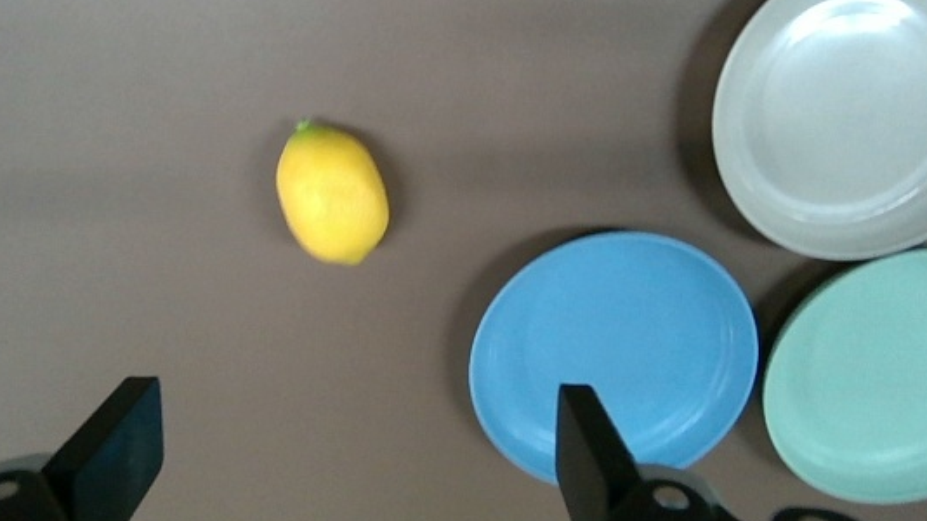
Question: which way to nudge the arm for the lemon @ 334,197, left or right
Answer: left

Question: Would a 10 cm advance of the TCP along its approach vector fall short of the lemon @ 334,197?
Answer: yep

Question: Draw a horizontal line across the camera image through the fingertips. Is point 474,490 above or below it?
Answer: below

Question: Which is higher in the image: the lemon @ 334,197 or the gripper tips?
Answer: the lemon @ 334,197

